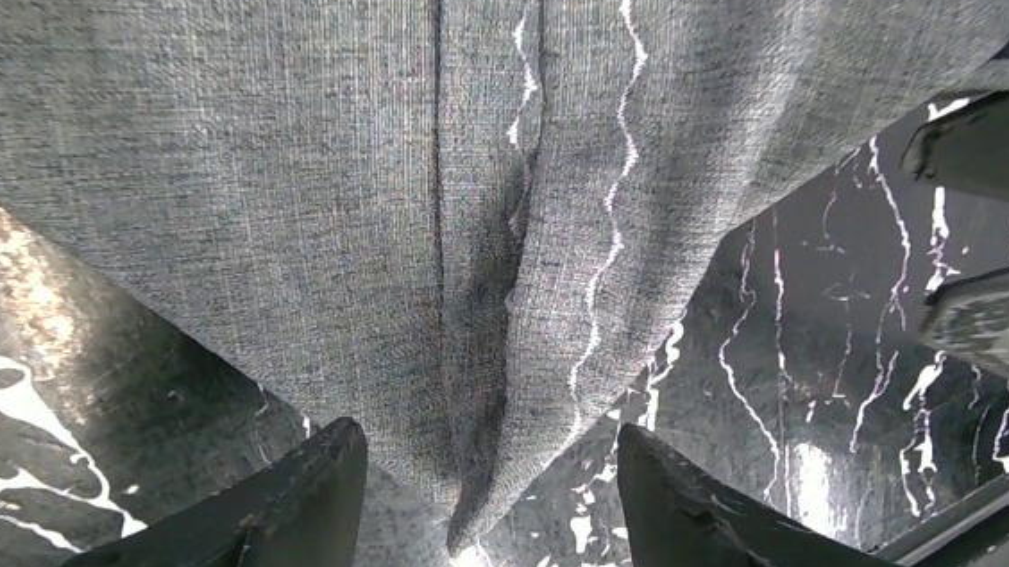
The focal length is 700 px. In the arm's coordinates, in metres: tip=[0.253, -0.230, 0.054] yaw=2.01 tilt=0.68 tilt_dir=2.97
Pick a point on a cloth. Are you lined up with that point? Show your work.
Cloth: pixel (428, 165)
Going straight down, the gripper lands at: (440, 386)
Offset right in the image ≈ -0.001 m
Offset up in the image ≈ 0.055 m
Image right, in the arm's axes = (cos(yaw), sin(yaw)) = (cos(2.01), sin(2.01)) = (-0.425, 0.905)
Image up, in the arm's axes = (-sin(yaw), cos(yaw)) = (-0.905, -0.425)
Move = offset right × image right + offset up × image up = -0.001 × (-0.425, 0.905) + 0.055 × (-0.905, -0.425) = (-0.049, -0.024) m
Goal = tip + move = (0.253, -0.230) + (-0.049, -0.024) = (0.204, -0.254) m
Distance to move = √((-0.049)² + (-0.024)²) = 0.055 m
Lined up (within 0.02 m)? 0.055 ≥ 0.02, so no
